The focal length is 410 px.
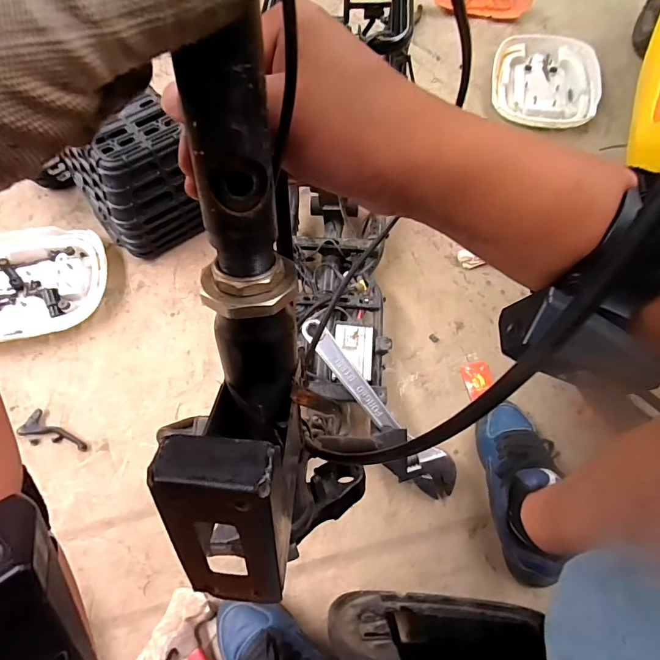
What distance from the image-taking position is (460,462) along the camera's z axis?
0.732 meters

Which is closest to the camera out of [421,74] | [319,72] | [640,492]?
[319,72]

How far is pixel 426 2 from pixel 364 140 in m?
1.684

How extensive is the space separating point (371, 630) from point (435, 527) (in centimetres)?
20.6

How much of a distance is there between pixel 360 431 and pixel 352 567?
0.218 meters

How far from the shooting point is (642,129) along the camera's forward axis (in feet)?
2.353

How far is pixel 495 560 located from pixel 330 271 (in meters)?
0.594

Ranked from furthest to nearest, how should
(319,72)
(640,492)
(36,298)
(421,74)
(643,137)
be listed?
1. (421,74)
2. (36,298)
3. (643,137)
4. (640,492)
5. (319,72)

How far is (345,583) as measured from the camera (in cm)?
64.7

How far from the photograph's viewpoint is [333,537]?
686 mm

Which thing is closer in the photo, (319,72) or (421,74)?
(319,72)

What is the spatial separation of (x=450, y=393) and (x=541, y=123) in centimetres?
83.5

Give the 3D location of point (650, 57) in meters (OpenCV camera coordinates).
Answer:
(0.659, -0.561, 0.840)

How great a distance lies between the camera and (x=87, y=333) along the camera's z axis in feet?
2.896

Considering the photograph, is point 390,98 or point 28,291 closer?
point 390,98

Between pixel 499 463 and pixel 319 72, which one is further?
pixel 499 463

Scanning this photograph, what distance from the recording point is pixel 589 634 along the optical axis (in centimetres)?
33.7

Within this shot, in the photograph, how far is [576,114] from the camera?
3.733ft

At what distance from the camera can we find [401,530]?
2.239 feet

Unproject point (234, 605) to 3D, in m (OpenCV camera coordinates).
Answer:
(-0.141, 0.408, 0.604)

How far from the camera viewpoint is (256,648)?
0.553 m

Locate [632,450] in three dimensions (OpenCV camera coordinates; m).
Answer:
(0.227, 0.091, 0.307)

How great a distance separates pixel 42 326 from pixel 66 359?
9.7cm
